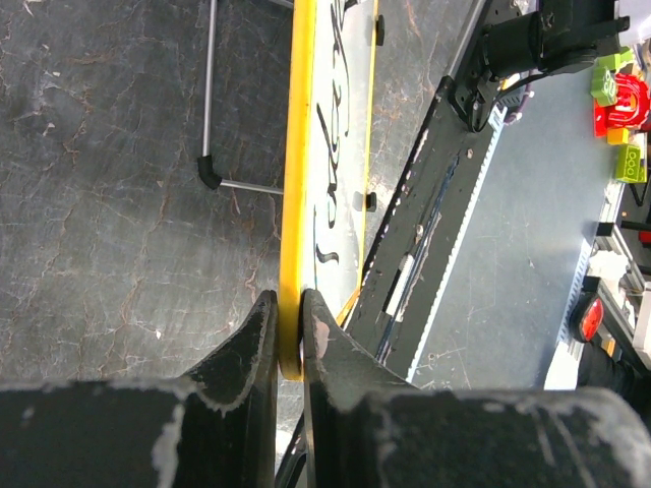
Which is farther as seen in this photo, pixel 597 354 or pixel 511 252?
pixel 597 354

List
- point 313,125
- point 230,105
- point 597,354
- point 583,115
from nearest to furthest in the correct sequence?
point 313,125
point 230,105
point 583,115
point 597,354

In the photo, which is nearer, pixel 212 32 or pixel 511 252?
pixel 212 32

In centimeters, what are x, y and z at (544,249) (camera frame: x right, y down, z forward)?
(33.9, 0.9, 70.3)

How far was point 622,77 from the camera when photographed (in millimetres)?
827

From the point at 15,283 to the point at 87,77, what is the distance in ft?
0.436

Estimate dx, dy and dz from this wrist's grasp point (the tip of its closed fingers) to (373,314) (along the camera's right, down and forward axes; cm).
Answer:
(6.0, 5.3, 30.4)

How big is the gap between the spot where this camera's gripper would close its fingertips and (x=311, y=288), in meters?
0.010

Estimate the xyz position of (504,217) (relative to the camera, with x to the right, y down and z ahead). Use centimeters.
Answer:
(24.2, -3.7, 61.5)

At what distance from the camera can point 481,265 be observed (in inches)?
22.87

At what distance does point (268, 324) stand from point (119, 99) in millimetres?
237

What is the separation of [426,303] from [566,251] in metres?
0.385

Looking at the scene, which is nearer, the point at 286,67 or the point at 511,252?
the point at 286,67

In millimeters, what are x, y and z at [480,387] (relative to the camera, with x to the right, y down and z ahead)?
(215, 201, 625)

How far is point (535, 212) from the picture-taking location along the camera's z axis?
677 mm

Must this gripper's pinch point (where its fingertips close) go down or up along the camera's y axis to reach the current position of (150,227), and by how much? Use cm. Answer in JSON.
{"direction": "up", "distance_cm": 3.1}

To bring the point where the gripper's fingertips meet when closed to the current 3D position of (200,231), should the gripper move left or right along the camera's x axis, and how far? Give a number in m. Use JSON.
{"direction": "left", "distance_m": 0.081}

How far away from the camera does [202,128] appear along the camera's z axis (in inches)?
12.50

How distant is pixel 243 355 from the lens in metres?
0.091

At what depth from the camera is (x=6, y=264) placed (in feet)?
0.789

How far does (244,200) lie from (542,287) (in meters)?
0.549

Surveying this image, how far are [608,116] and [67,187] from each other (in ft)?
2.973

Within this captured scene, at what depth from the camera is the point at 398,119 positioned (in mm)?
462

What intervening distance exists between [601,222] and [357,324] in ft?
2.153

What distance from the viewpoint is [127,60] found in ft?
0.920

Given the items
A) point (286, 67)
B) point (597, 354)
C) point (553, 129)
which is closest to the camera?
point (286, 67)

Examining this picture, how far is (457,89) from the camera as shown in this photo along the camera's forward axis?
0.516m
